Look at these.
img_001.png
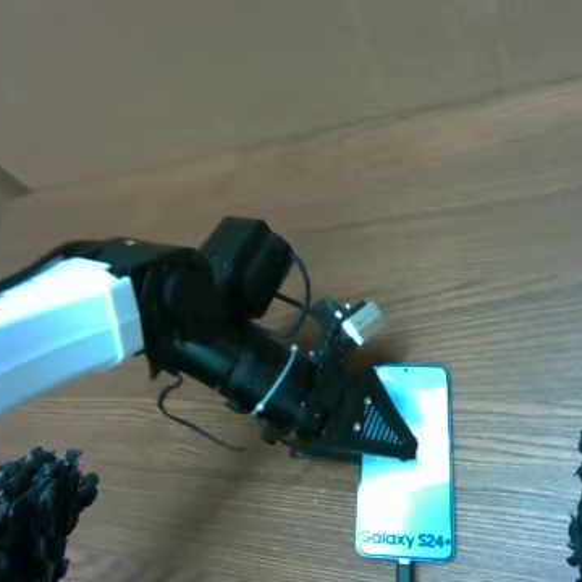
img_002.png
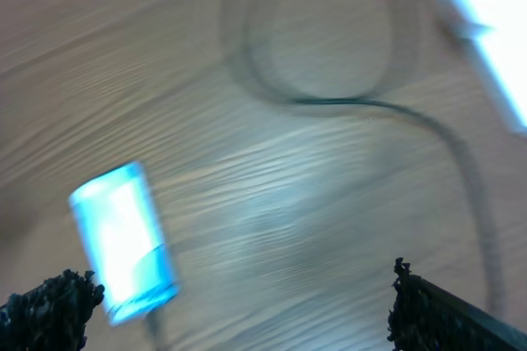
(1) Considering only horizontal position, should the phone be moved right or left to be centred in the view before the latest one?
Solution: Left.
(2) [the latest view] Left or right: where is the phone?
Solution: Left.
